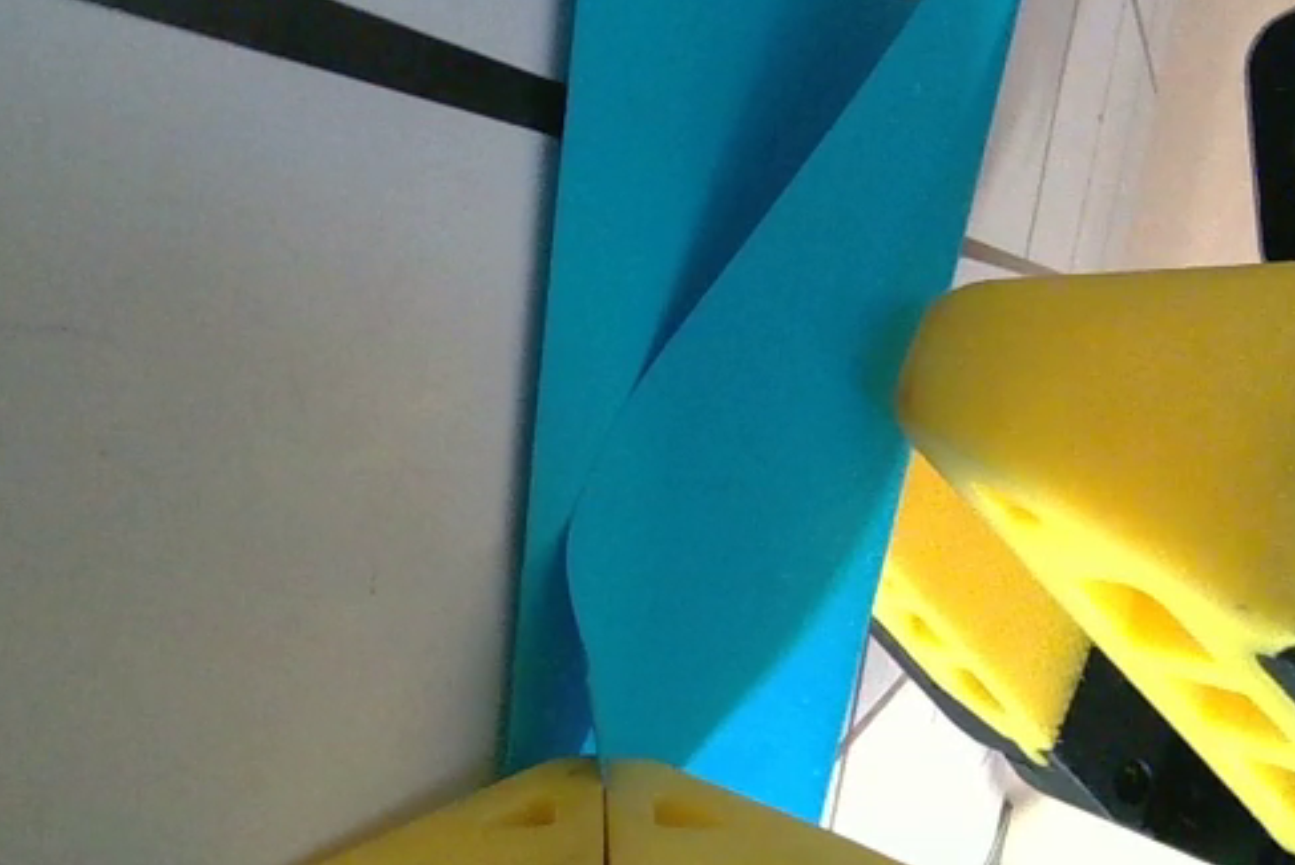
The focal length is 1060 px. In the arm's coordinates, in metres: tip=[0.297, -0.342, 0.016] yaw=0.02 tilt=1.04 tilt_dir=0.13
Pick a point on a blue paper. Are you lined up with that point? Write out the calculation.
Blue paper: at (767, 195)
Going straight down, the gripper lands at: (513, 781)
Gap right in the picture ~ 0.037 m
Gap up in the picture ~ 0.049 m
Picture right, in the arm's axes = (cos(yaw), sin(yaw)) = (cos(0.02), sin(0.02)) = (1.000, 0.020)
Picture up, in the arm's axes = (-sin(yaw), cos(yaw)) = (-0.020, 1.000)
Move = gap right * picture right + gap up * picture up = 0.037 * (1.000, 0.020) + 0.049 * (-0.020, 1.000) = (0.036, 0.050) m
Target = tip + move = (0.297, -0.342) + (0.036, 0.050) = (0.333, -0.292) m
Distance to move = sqrt(0.036**2 + 0.050**2) = 0.062 m
Lined up (within 0.02 m)? 0.062 >= 0.02, so no
